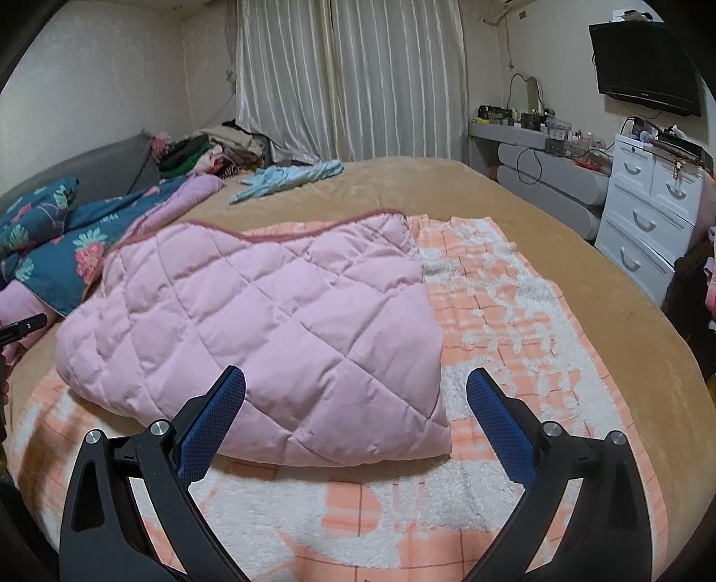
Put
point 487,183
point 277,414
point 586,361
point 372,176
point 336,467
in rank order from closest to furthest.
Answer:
1. point 277,414
2. point 336,467
3. point 586,361
4. point 487,183
5. point 372,176

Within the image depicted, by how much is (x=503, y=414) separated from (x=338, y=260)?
240 mm

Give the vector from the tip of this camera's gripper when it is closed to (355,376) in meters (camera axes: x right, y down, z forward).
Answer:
(-0.001, 0.020, 0.052)

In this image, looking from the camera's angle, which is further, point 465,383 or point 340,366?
point 465,383

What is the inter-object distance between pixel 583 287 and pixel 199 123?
3.348 m

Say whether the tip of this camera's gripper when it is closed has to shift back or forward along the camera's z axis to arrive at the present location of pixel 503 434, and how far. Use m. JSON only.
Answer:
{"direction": "back", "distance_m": 0.057}

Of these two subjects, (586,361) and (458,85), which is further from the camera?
(458,85)

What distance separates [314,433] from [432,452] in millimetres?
95

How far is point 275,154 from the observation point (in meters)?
2.394

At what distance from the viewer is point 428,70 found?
6.244 ft

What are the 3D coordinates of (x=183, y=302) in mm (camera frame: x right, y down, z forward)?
(-181, 10, 247)

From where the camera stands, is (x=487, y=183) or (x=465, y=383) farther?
(x=487, y=183)

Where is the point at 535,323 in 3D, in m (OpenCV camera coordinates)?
(0.242, 0.041, 0.312)

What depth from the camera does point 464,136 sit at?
228.5cm

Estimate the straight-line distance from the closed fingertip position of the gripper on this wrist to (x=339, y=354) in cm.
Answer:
6.6

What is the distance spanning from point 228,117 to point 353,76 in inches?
52.60

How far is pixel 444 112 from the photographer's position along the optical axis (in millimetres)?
2158

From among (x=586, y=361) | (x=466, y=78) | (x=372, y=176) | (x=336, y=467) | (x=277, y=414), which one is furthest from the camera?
(x=466, y=78)

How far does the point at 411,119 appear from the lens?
2.233 meters

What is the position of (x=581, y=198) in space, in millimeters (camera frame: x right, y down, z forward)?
(1168, -491, 1002)

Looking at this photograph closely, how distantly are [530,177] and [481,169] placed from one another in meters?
1.151

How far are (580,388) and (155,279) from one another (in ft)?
1.646

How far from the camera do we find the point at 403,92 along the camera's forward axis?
2.069 m

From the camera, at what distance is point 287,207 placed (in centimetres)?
83.2

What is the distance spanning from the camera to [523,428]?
0.065 meters

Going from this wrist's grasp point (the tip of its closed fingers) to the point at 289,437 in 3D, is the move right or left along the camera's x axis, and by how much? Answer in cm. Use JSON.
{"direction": "left", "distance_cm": 5.1}

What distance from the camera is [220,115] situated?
217.1cm
